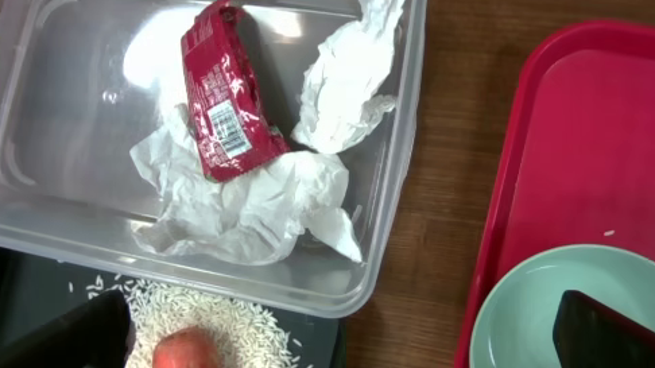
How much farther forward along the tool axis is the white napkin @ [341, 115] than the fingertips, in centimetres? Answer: Approximately 16.9 cm.
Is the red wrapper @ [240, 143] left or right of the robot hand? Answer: Left.
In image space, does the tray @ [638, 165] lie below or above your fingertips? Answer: Above.
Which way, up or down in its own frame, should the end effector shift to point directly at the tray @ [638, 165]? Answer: Down.
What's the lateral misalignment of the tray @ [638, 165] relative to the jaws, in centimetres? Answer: Right 17.7 cm.
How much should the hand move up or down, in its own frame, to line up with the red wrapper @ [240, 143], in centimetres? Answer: Down 3.5 cm.
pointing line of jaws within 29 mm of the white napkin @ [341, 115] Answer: Yes.
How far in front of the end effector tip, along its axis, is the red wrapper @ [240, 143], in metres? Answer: Approximately 0.169 m.
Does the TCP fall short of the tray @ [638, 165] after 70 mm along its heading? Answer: Yes.
